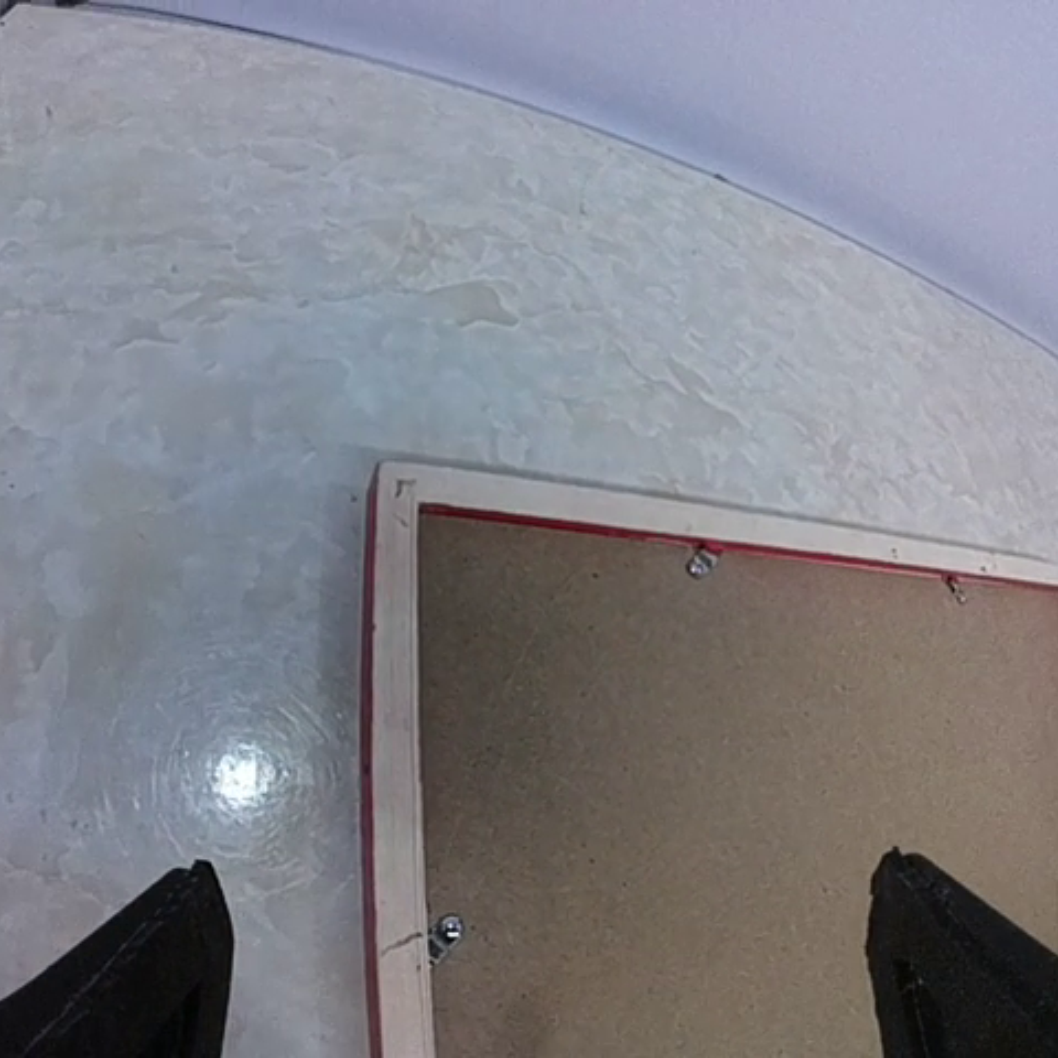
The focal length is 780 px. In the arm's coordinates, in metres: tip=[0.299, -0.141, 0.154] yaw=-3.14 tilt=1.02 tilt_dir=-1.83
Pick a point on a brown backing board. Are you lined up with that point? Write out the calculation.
Brown backing board: at (673, 765)
Going straight down, the gripper lands at: (370, 922)
Offset right in the picture ≈ 0.106 m
Offset up in the picture ≈ 0.056 m
Picture right, in the arm's axes = (cos(yaw), sin(yaw)) = (cos(-3.14), sin(-3.14)) = (-1.000, -0.002)
Picture up, in the arm's axes = (-sin(yaw), cos(yaw)) = (0.002, -1.000)
Move = offset right * picture right + offset up * picture up = 0.106 * (-1.000, -0.002) + 0.056 * (0.002, -1.000) = (-0.106, -0.056) m
Goal = tip + move = (0.299, -0.141) + (-0.106, -0.056) = (0.193, -0.197) m
Length of the move = sqrt((-0.106)^2 + (-0.056)^2) = 0.120 m
Lined up (within 0.02 m)? 0.120 >= 0.02, so no
